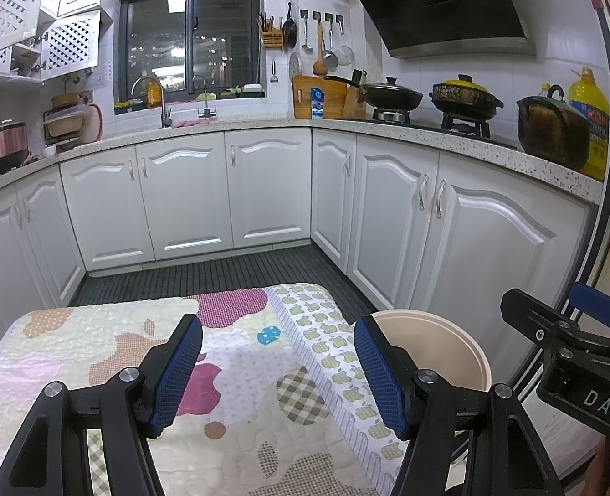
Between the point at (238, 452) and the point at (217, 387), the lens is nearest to the point at (238, 452).
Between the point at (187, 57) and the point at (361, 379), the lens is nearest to the point at (361, 379).
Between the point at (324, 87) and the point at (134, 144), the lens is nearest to the point at (134, 144).
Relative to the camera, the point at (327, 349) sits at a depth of 0.327 meters.
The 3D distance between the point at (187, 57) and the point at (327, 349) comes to 2.112 meters.
